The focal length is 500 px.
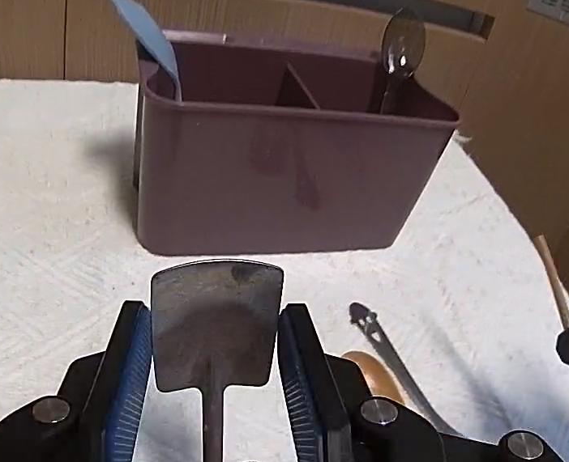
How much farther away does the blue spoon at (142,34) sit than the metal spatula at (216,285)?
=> 116 mm
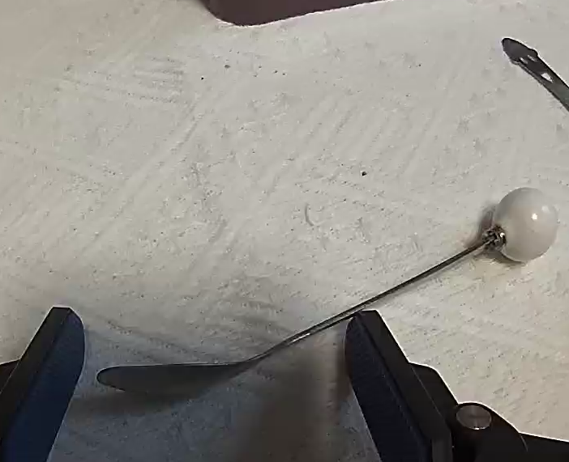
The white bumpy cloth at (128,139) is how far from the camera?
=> 158 mm
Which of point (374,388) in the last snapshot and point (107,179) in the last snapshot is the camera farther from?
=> Point (107,179) in the last snapshot
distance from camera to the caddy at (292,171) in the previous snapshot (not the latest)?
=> 266 mm
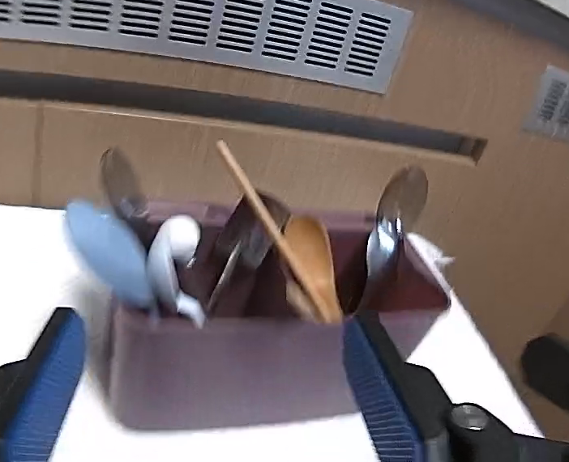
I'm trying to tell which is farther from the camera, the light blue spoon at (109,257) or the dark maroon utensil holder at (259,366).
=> The dark maroon utensil holder
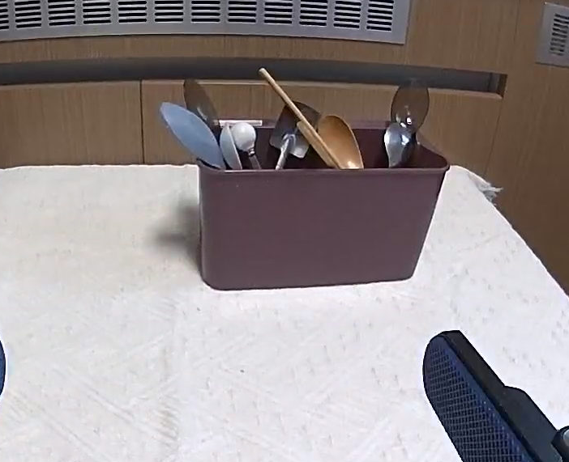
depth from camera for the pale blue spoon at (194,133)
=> 325 mm
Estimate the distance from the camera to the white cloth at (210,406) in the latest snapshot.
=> 289 mm
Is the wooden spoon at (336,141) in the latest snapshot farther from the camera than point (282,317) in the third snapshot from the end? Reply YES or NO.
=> YES
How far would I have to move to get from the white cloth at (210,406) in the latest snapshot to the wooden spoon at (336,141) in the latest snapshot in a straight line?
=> 221 mm
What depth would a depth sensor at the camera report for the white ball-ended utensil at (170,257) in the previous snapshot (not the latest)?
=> 245 mm
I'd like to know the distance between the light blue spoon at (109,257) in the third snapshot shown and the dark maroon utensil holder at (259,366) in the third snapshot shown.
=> 94 mm
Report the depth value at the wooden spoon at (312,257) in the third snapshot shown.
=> 293 mm
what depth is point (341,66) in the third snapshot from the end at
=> 180 mm
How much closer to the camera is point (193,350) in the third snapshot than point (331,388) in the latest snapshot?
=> 88 mm
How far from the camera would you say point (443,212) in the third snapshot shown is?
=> 549 mm
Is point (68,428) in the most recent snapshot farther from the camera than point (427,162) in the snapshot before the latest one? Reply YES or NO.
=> NO
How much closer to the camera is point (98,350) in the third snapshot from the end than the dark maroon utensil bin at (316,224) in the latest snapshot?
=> 233 mm
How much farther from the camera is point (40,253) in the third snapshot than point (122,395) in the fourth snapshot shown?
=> 65 mm
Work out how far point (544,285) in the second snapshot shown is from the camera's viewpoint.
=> 141 mm
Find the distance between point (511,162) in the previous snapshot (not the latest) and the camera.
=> 537 mm
